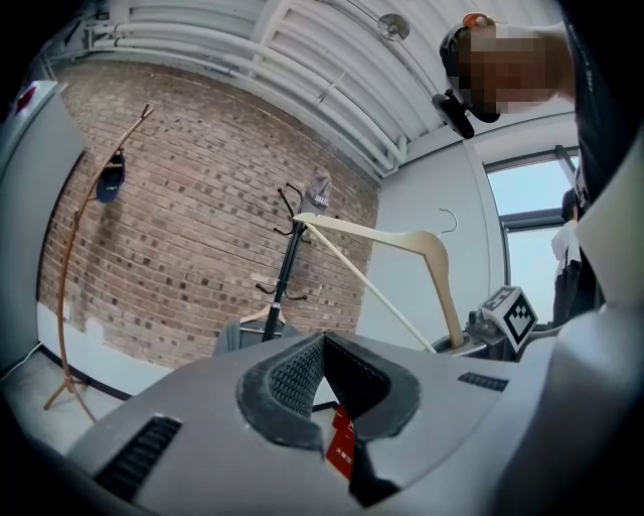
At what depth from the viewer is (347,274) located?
1.398m

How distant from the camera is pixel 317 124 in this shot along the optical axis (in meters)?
1.275

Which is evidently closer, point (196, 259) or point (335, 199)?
point (196, 259)

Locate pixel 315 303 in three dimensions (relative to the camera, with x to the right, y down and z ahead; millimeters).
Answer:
(-69, 371, 1187)

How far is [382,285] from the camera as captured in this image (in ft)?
4.628

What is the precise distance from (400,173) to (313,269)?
5.247ft

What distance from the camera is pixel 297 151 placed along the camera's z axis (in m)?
1.171

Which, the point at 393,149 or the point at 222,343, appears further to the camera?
the point at 393,149

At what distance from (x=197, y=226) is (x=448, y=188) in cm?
206.7

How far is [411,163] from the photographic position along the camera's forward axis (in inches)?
61.55

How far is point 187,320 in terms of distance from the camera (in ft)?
2.240

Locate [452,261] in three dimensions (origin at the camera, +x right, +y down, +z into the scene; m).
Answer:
(1.029, 0.031, 1.012)

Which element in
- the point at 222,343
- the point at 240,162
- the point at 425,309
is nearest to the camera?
the point at 222,343

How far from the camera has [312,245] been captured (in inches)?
47.39

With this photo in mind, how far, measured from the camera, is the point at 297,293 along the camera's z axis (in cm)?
110.5

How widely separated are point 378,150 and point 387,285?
137.7 cm

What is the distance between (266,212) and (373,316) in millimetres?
1315
